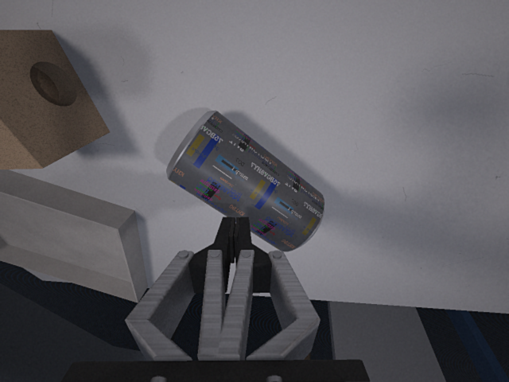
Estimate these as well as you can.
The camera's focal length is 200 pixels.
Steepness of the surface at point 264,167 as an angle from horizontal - 68 degrees
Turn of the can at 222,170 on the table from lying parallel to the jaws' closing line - 36 degrees
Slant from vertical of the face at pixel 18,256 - 0 degrees
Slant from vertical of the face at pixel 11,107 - 0 degrees
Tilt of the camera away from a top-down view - 40 degrees
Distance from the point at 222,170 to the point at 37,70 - 18.0 centimeters
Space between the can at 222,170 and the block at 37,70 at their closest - 8.6 centimeters
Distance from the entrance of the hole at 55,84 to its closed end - 2.0 centimeters
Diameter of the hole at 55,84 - 3.2 centimeters
